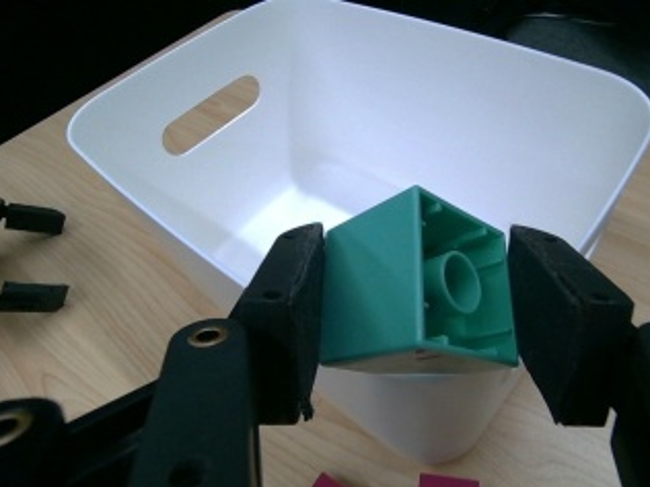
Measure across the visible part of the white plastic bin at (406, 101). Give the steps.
Physical size ≈ 28.2 cm
Edge pixels: (106, 177), (638, 92)
Size in the image = √((638 - 106)² + (177 - 92)²) = 539 px
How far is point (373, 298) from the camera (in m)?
0.088
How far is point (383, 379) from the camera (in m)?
0.134
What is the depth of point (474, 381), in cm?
13.9
